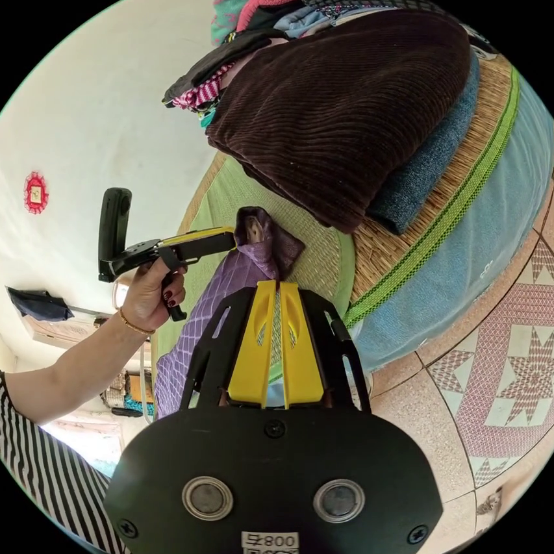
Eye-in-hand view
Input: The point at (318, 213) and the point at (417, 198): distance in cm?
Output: The point at (318, 213) and the point at (417, 198) are 6.5 cm apart.
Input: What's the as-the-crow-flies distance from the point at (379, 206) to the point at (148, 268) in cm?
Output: The direct distance between the point at (379, 206) and the point at (148, 268) works out to 25.3 cm.
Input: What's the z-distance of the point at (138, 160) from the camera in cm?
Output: The image puts the point at (138, 160) at a depth of 57.7 cm.
